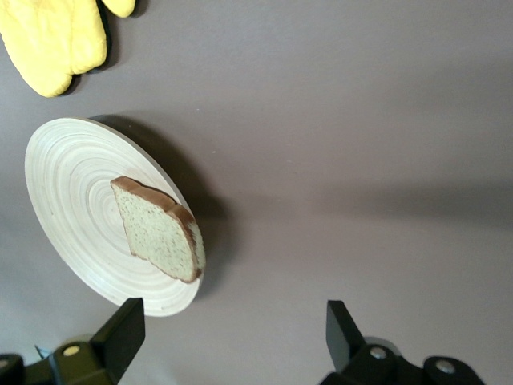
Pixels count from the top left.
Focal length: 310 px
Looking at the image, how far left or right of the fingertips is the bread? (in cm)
Left: 9.5 cm
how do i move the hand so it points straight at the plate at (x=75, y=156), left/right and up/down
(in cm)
Left: 22.3 cm and up: 8.1 cm
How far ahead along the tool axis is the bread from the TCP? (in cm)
18.3 cm
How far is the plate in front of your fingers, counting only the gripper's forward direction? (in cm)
24.7 cm
